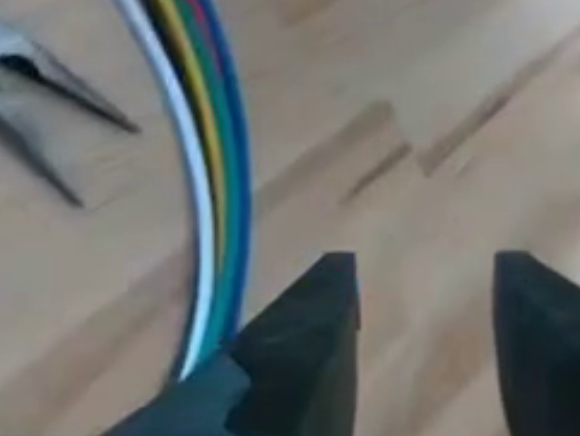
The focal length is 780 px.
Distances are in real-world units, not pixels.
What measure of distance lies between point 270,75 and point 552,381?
0.221 metres

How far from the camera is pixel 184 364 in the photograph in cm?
25.9

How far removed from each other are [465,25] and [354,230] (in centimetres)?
12.2

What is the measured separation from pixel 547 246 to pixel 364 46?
150 millimetres

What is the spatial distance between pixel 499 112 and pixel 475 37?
3.8 cm

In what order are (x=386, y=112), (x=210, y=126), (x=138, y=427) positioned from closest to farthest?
(x=138, y=427)
(x=210, y=126)
(x=386, y=112)

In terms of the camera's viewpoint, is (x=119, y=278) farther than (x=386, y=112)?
No

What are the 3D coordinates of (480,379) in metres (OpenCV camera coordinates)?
(0.086, 0.073, 0.352)

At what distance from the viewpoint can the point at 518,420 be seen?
93 mm

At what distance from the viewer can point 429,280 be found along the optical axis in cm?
33.5

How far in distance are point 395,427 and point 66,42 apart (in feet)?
0.634

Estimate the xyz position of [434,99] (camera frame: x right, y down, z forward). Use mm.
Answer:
(65, -53, 343)

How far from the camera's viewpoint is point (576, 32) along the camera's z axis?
0.418 metres

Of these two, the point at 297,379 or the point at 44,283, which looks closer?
the point at 297,379

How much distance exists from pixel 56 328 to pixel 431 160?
0.577ft

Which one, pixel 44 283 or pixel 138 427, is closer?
pixel 138 427

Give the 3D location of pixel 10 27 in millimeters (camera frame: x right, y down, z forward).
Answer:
(-81, -56, 230)

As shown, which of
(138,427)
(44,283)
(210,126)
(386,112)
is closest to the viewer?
(138,427)

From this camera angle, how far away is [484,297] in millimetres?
358

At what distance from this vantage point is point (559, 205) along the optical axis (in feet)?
1.306

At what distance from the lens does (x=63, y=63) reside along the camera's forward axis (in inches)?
9.44

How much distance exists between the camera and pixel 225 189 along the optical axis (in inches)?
10.62

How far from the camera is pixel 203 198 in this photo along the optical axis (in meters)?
0.264
